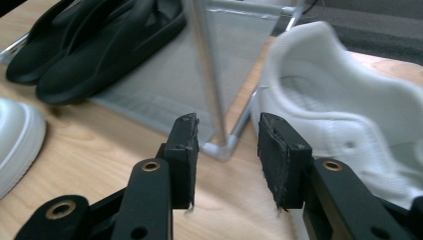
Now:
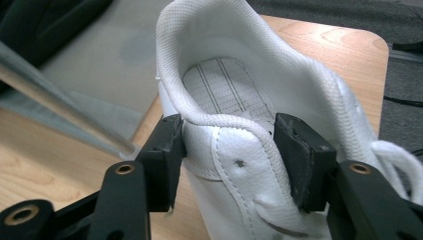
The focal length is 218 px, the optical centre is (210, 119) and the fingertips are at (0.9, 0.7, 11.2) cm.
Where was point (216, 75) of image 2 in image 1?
[292, 90]
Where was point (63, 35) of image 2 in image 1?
[149, 50]
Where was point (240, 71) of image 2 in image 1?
[310, 88]
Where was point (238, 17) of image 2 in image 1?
[326, 47]
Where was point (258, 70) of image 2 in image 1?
[329, 88]
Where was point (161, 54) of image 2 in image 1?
[271, 69]
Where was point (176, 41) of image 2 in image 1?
[282, 60]
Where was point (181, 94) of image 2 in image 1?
[286, 98]
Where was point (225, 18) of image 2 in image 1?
[314, 46]
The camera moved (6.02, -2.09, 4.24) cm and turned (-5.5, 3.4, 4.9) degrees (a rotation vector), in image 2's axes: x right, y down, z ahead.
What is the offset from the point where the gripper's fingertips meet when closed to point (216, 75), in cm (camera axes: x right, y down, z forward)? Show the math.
In image 1: (292, 90)
Lens distortion: small
Corrected for the turn = (292, 90) rotated by (5.5, -3.4, -4.9) degrees = (275, 63)
Parallax in x = 275 − 216 = 59 px
Pixels from centre = 275 − 210 = 65 px
Depth = (focal length × move right − pixels from centre × move ahead) ÷ parallax = (218 × 6.02 − 65 × 4.24) ÷ 59 = (1312.36 − 275.6) ÷ 59 = 1036.76 ÷ 59 = 17.6 cm
Right of the camera = (x − centre x) × depth ÷ focal length = (216 − 210) × 17.6 ÷ 218 = 0.5 cm
Down from the camera = (y − centre y) × depth ÷ focal length = (75 − 119) × 17.6 ÷ 218 = -3.6 cm
Offset = (right, down, depth) − fingertips = (0.5, -3.6, 17.6) − (0.9, 0.7, 11.2) = (-0.4, -4.3, 6.4) cm
Between the fingers? no
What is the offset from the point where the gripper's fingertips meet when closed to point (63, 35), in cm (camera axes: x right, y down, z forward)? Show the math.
In image 1: (149, 50)
Lens distortion: small
Corrected for the turn = (149, 50) rotated by (5.5, -3.4, -4.9) degrees = (125, 31)
Parallax in x = 125 − 63 = 62 px
Pixels from centre = 125 − 210 = -85 px
Depth = (focal length × move right − pixels from centre × move ahead) ÷ parallax = (218 × 6.02 − (-85) × 4.24) ÷ 62 = (1312.36 − (-360.4)) ÷ 62 = 1672.76 ÷ 62 = 27.0 cm
Right of the camera ≈ -18.6 cm
Down from the camera ≈ -10.5 cm
Offset = (right, down, depth) − fingertips = (-18.6, -10.5, 27.0) − (0.9, 0.7, 11.2) = (-19.5, -11.2, 15.8) cm
Between the fingers? no
